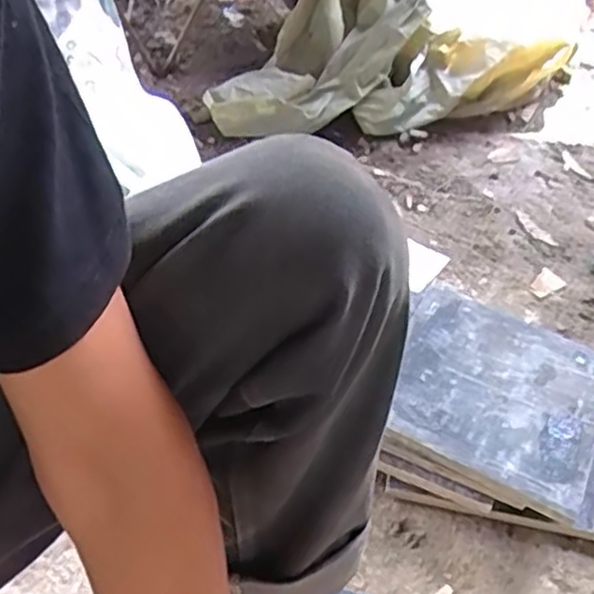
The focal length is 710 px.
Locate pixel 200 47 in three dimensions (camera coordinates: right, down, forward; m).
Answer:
(-0.207, -0.534, 1.507)

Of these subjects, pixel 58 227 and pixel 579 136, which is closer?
pixel 58 227

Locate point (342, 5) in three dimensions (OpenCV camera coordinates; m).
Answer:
(0.086, -0.554, 1.335)

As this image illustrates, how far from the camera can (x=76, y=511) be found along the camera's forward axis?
0.34m

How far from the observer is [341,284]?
13.11 inches

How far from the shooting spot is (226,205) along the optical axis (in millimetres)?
343

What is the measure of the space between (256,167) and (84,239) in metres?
0.10

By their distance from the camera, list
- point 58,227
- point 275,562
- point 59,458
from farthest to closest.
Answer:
point 275,562 > point 59,458 > point 58,227

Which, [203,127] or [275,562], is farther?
[203,127]

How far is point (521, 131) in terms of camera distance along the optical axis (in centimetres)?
147.1

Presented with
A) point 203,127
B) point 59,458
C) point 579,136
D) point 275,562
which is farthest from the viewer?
point 579,136

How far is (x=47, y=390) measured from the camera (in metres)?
0.30

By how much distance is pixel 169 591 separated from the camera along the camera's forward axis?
0.36 m

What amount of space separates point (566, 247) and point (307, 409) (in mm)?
958

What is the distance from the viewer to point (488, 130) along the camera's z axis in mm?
1401

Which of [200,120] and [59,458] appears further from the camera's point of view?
[200,120]

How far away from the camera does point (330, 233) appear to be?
1.087ft

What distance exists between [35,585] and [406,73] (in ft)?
3.33

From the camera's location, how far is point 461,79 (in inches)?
50.68

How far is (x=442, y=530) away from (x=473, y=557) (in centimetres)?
4.2

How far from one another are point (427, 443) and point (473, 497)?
76 millimetres

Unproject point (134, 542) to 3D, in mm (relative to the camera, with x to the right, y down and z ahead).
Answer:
(-78, 118, 344)
